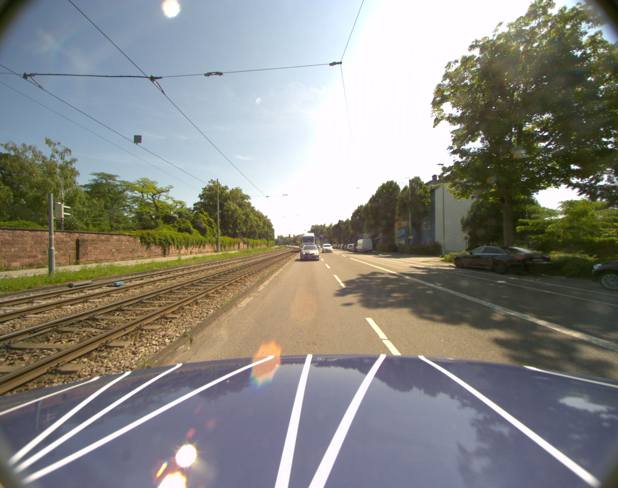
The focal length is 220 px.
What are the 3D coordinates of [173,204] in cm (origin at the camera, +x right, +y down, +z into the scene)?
(-2597, -787, 4116)

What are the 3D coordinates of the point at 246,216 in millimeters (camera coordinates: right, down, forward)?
(-15707, -7361, 53317)

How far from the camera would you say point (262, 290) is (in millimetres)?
8117

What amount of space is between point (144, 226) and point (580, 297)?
54.8 metres

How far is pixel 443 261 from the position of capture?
747 inches

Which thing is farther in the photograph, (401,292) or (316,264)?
(316,264)

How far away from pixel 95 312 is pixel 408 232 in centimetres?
3237

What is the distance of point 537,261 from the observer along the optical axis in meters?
10.0

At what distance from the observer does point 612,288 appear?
7.01 m

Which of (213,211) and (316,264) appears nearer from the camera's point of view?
(316,264)

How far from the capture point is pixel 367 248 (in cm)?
4014

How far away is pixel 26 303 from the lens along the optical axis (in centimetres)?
592

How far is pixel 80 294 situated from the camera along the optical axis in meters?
7.30

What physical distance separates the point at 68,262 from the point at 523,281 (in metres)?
24.0

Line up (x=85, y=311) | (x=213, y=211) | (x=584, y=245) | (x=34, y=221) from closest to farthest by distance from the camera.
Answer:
1. (x=85, y=311)
2. (x=584, y=245)
3. (x=34, y=221)
4. (x=213, y=211)

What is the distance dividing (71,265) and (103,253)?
212cm

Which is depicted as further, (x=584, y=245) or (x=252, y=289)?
(x=584, y=245)

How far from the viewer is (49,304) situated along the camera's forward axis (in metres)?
6.35

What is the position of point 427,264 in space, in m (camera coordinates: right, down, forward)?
(9.81, 1.47, 18.13)

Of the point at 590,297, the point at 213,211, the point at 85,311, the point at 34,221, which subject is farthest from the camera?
the point at 213,211

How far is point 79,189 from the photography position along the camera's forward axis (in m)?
25.4

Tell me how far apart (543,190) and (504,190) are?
2.08 metres

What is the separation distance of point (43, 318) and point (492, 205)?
1060 inches
